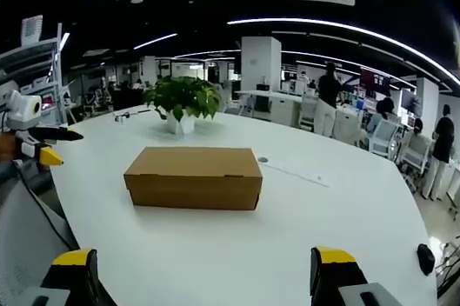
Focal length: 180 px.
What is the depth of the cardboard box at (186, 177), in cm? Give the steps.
Actual span: about 28.8 cm
Endpoints: (124, 175), (261, 180)
Apparent span = sqrt((261 - 124)^2 + (180 - 175)^2) = 137 px
Depth = focal length * actual span / apparent span = 180 * 28.8 / 137 = 37.8 cm
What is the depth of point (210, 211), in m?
0.40
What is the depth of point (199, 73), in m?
5.79
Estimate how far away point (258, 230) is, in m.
0.35
